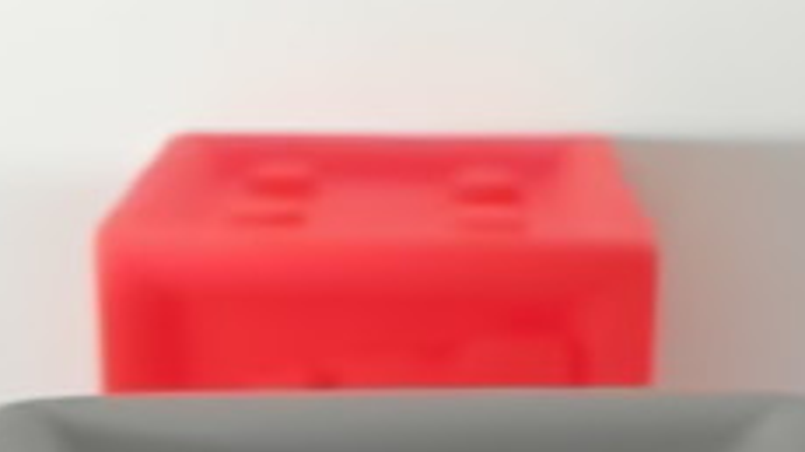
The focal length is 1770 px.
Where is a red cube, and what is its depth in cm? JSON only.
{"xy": [264, 261], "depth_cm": 17.1}
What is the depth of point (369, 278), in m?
0.171
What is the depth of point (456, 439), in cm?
10.9
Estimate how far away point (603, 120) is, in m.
0.219
